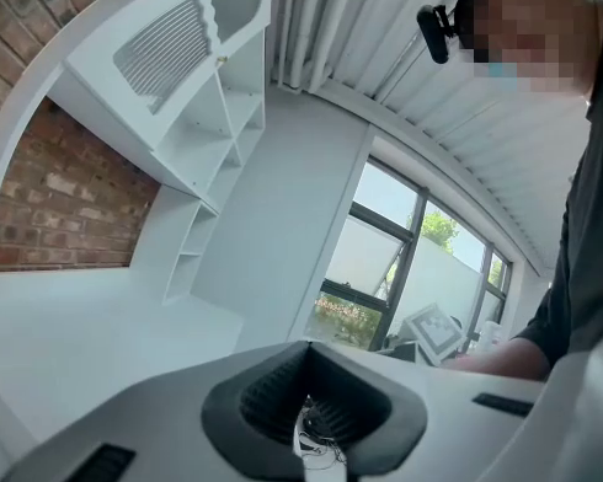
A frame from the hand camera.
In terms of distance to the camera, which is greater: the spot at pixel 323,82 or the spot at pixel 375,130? The spot at pixel 375,130.
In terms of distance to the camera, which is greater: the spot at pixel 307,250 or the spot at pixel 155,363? The spot at pixel 307,250.
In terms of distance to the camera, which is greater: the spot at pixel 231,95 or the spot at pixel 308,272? The spot at pixel 308,272.
